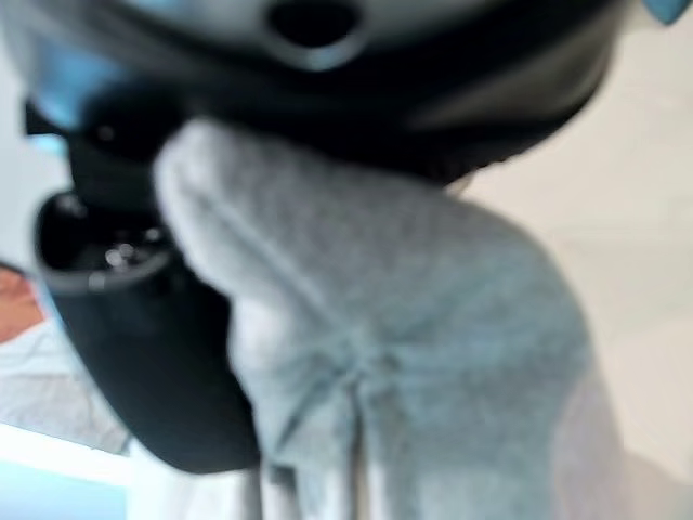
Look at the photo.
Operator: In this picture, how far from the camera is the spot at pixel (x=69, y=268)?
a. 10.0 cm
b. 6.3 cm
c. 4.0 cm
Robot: b. 6.3 cm
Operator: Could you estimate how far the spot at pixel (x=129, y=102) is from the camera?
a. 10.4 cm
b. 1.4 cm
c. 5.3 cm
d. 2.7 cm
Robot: c. 5.3 cm
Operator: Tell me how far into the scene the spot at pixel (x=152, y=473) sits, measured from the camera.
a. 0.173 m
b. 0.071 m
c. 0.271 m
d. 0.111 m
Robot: d. 0.111 m
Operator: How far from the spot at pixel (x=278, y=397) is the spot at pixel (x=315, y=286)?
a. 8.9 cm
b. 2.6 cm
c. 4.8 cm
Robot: b. 2.6 cm
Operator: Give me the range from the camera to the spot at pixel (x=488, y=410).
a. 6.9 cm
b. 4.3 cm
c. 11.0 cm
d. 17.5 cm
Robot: a. 6.9 cm
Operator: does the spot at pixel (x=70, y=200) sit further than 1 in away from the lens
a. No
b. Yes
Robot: b. Yes
